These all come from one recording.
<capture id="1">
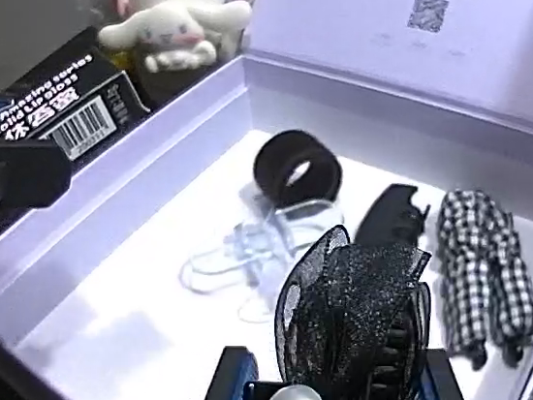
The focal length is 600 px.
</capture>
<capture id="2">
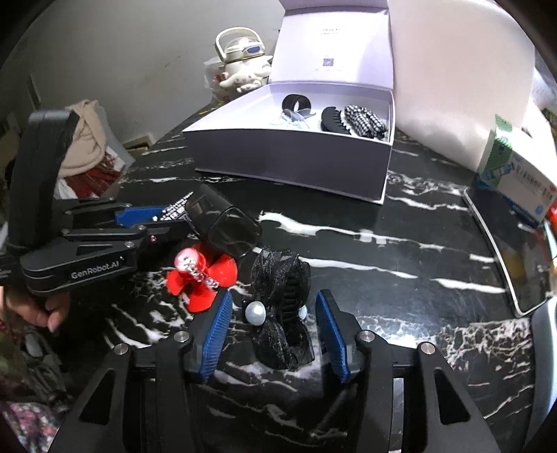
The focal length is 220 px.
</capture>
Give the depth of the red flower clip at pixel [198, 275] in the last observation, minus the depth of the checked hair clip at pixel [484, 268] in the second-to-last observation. -13.5 centimeters
